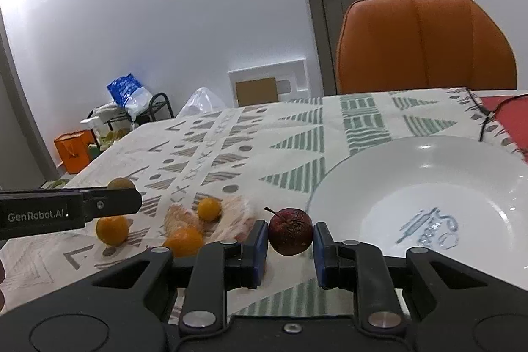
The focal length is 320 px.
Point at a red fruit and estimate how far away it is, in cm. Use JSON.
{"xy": [289, 231], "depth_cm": 13.4}
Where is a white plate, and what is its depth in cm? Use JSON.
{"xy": [487, 210], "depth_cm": 23.6}
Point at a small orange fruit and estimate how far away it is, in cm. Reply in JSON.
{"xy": [111, 229], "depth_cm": 28.9}
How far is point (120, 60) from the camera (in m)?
1.861
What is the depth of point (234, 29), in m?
1.684
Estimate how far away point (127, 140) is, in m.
0.588
